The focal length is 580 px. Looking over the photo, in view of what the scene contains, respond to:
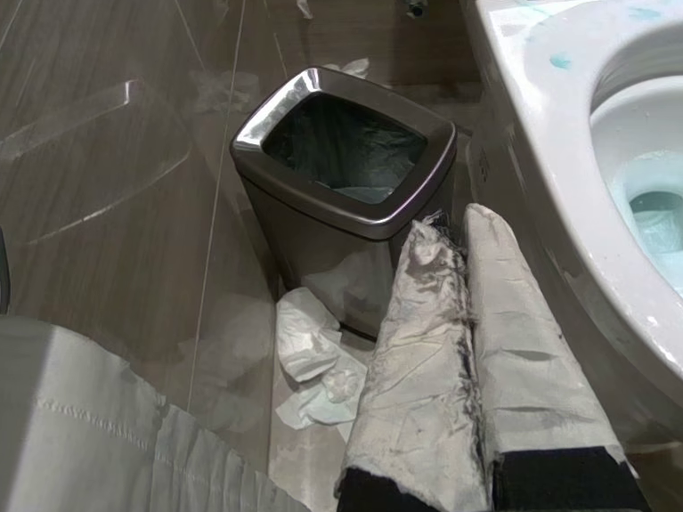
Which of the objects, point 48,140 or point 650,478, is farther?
point 650,478

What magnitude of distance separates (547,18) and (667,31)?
0.11 metres

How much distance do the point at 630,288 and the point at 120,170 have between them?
36.2 cm

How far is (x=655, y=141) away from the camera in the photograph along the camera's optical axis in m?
0.58

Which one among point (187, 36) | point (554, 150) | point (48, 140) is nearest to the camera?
point (48, 140)

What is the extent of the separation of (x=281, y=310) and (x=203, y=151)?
0.30m

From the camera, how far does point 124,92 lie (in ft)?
1.45

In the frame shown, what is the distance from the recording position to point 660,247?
1.982 feet

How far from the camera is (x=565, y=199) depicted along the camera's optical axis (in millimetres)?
430

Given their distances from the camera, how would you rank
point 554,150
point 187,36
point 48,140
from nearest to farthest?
point 48,140
point 554,150
point 187,36

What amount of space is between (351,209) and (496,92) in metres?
0.18

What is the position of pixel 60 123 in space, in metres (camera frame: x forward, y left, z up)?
(0.351, 0.159, 0.076)

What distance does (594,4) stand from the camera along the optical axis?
537 mm

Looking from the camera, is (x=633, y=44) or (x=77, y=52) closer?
(x=77, y=52)

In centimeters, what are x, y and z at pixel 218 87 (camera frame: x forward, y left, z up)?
(70.2, 14.1, 19.7)

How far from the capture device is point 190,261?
53.8cm

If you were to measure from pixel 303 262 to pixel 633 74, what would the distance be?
0.43 metres

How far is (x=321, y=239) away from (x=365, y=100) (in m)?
0.18

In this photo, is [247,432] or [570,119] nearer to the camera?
[570,119]

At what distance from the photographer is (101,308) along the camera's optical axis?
0.37 meters

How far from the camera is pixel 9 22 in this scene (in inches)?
12.40

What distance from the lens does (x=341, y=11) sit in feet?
3.32

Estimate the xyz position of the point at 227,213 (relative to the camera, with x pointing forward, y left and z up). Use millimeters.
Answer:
(687, 128, 49)
